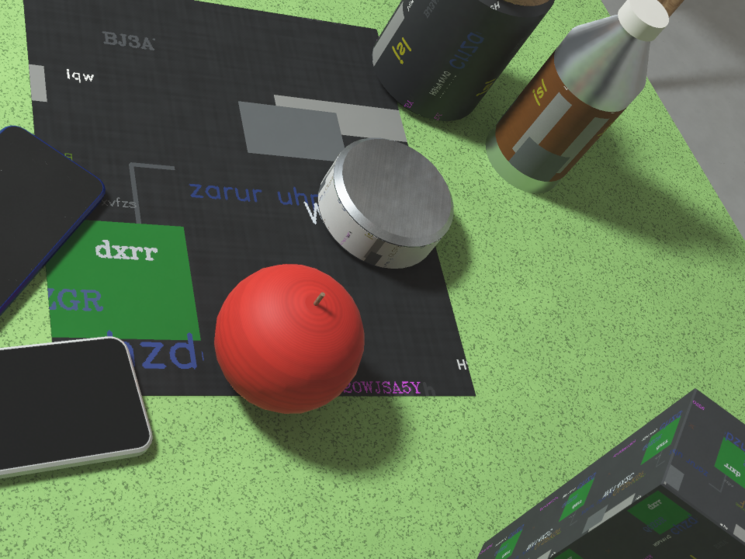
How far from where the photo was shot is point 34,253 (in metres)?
0.658

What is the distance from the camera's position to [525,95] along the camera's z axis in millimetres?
831

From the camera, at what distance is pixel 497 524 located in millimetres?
703

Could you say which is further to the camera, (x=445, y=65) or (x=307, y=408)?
(x=445, y=65)

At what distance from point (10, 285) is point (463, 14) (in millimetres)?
339

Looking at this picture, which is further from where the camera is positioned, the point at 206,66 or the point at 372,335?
the point at 206,66

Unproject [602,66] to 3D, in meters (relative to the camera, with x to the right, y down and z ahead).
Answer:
(0.149, -0.138, 0.776)

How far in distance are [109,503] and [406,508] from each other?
17.0 centimetres

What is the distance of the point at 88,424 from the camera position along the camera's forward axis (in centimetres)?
61.8

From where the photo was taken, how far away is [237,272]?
720 millimetres

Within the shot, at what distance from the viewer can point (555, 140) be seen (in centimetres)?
82.3

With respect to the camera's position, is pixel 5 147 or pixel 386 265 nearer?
pixel 5 147

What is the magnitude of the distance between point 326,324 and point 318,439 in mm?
85

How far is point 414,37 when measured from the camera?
0.815 metres

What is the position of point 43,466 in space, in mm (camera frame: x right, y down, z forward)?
(-164, 93, 597)

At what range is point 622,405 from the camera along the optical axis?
2.608ft

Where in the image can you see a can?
(385, 203)
